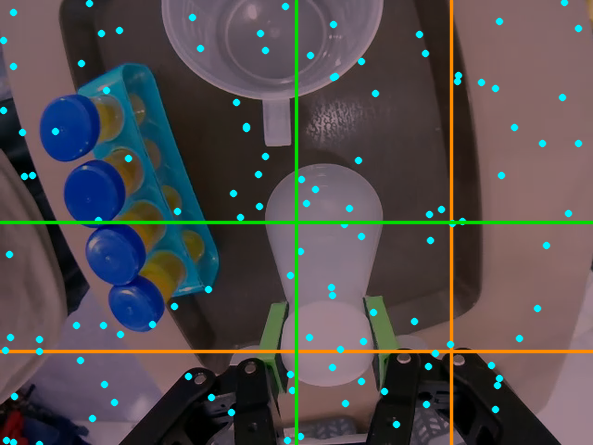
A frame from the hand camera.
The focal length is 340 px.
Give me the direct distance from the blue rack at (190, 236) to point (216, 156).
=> 6.6 cm
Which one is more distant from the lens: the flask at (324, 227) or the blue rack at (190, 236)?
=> the blue rack
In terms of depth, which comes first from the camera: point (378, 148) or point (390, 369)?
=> point (390, 369)
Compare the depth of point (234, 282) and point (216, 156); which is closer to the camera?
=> point (216, 156)
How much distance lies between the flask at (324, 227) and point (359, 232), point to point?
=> 2.1 cm
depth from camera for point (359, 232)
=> 18.3 cm
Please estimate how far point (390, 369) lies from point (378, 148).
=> 19.7 cm
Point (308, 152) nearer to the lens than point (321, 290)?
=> no
